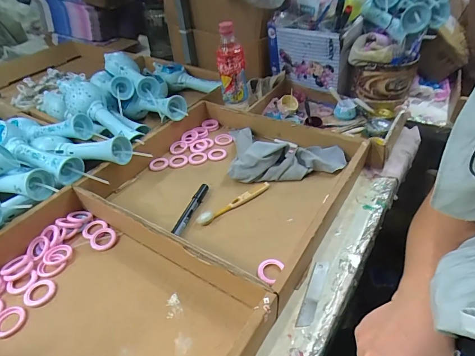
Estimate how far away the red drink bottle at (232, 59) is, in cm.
69.4
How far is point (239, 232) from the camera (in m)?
0.524
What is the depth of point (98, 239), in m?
0.467
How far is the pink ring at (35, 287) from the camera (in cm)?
41.2
